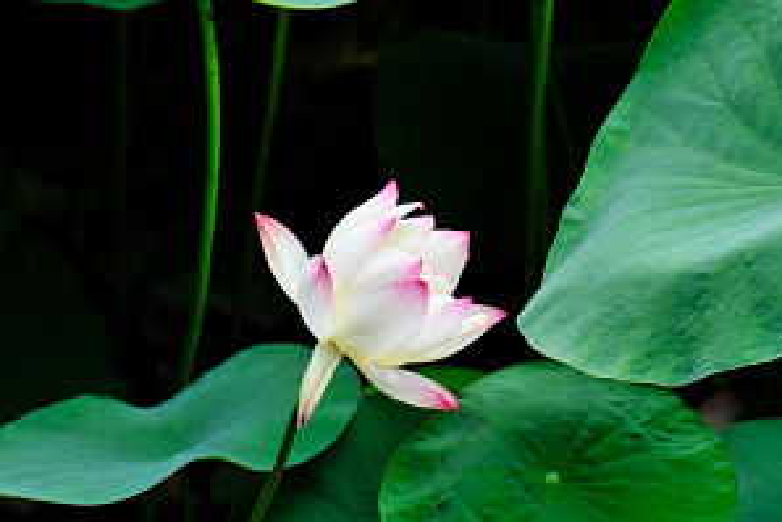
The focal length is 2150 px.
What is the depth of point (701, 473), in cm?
165.3
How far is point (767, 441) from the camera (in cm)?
184.8
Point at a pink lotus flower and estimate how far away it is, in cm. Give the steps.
Location: (379, 297)
Endpoints: (258, 216), (457, 402)
Span in pixels = sqrt((457 - 258)**2 + (402 - 216)**2) = 272 px
Actual span ~ 19.3 cm
Distance = focal length * actual span / span in pixels = 2150 * 19.3 / 272 = 152.6 cm
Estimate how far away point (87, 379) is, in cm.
251.6
